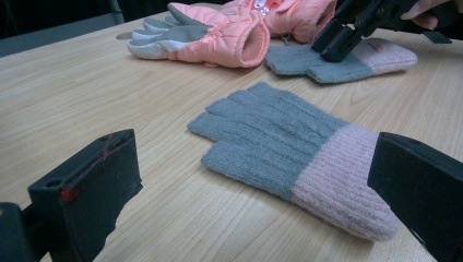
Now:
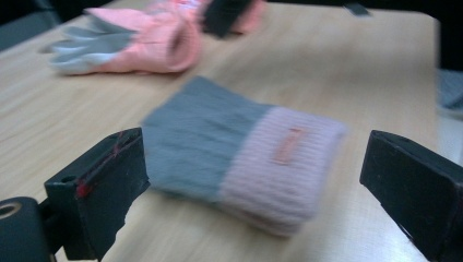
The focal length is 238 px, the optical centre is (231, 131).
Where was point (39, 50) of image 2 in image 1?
[116, 36]
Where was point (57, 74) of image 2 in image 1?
[131, 56]
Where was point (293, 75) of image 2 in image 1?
[367, 88]
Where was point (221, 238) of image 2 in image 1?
[291, 230]
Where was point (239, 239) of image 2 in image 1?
[313, 235]
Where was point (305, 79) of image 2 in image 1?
[380, 93]
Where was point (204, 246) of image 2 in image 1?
[273, 234]
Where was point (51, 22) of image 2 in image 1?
[119, 21]
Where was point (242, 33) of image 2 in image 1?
[311, 44]
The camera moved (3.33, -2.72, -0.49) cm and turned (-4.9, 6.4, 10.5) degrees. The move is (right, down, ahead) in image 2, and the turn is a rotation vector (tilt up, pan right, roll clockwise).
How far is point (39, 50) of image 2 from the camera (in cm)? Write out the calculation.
In image 1: (116, 36)
Lens distortion: small
With the camera's turn undone = (116, 36) rotated by (4.9, -6.4, -10.5) degrees = (57, 32)
Parallax in x = 57 − 39 = 18 px
Pixels from centre = 57 − 231 = -174 px
Depth = (focal length × move right − pixels from centre × move ahead) ÷ parallax = (238 × 3.33 − (-174) × (-0.49)) ÷ 18 = (792.54 − 85.26) ÷ 18 = 707.28 ÷ 18 = 39.3 cm
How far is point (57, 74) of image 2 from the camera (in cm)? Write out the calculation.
In image 1: (131, 56)
Lens distortion: small
With the camera's turn undone = (131, 56) rotated by (4.9, -6.4, -10.5) degrees = (79, 52)
Parallax in x = 79 − 57 = 22 px
Pixels from centre = 79 − 231 = -152 px
Depth = (focal length × move right − pixels from centre × move ahead) ÷ parallax = (238 × 3.33 − (-152) × (-0.49)) ÷ 22 = (792.54 − 74.48) ÷ 22 = 718.06 ÷ 22 = 32.6 cm
